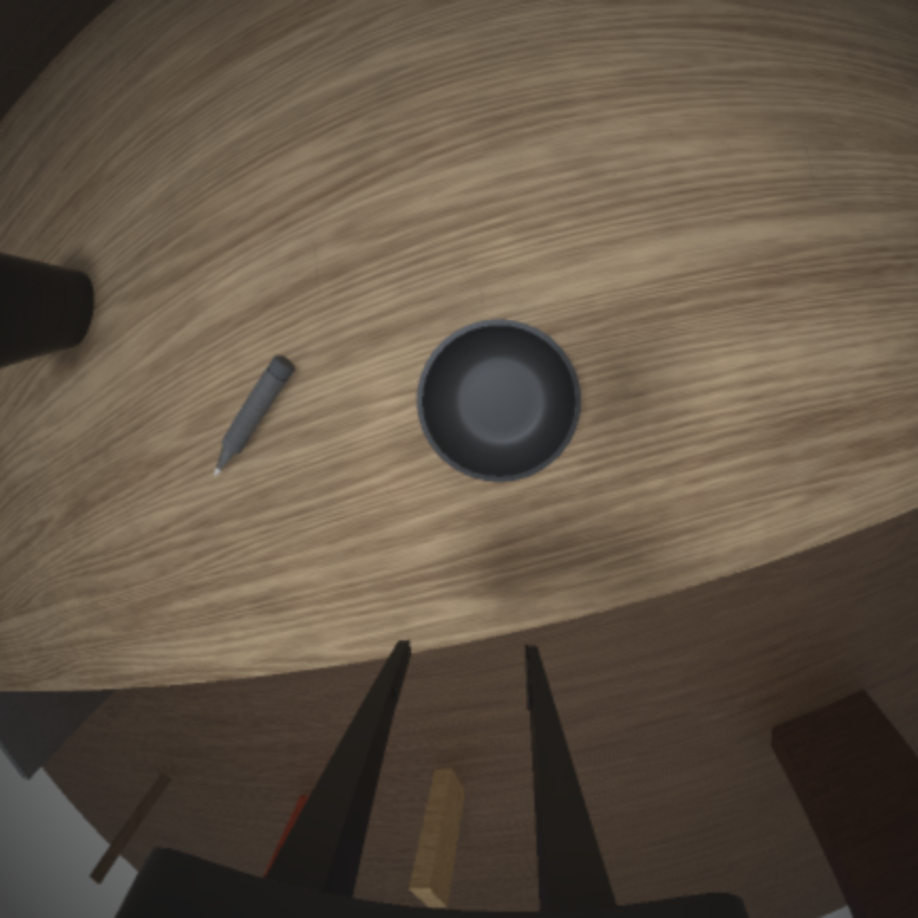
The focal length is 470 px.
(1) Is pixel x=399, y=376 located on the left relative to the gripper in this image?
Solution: yes
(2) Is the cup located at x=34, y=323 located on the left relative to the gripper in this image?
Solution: yes
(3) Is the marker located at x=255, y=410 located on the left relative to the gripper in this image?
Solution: yes
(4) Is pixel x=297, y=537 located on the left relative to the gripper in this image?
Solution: yes
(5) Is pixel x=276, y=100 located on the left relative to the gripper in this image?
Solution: yes
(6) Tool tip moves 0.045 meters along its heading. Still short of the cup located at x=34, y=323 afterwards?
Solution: yes
